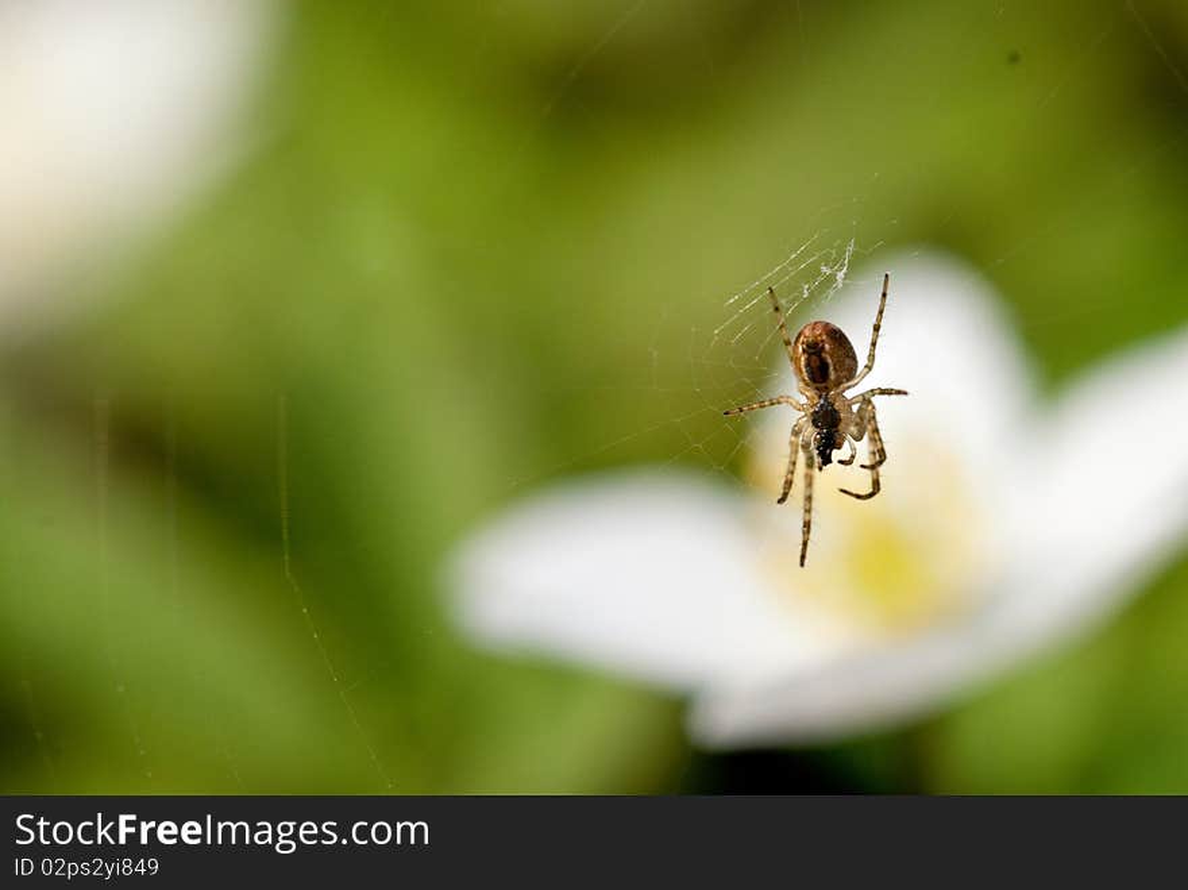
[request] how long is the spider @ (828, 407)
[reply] 12 mm
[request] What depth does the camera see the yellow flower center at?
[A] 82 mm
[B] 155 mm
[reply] [A]
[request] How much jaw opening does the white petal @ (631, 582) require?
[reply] 8 mm
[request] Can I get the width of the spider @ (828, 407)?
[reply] 7 mm
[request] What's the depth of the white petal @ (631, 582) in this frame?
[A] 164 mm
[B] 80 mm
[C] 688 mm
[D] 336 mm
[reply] [B]
